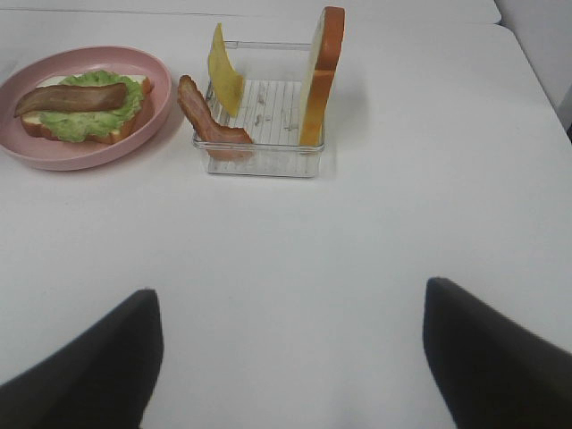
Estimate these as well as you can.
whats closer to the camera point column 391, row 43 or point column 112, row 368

Point column 112, row 368.

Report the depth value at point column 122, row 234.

42.8 cm.

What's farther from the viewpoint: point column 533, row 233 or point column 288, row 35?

Point column 288, row 35.

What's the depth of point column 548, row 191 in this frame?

45.9 cm.

